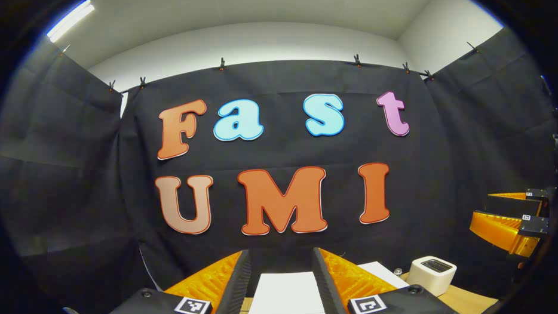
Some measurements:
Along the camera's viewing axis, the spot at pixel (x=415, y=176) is 74 centimeters out.
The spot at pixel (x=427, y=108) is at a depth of 82 centimeters.
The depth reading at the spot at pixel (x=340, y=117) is 81 centimeters.
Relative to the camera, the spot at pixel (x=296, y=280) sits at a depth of 45 centimeters.
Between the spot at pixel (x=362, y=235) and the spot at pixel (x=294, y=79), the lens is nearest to the spot at pixel (x=362, y=235).
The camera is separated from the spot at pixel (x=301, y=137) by 80 centimeters.
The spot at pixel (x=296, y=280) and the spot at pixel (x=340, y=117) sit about 75 centimeters from each other.
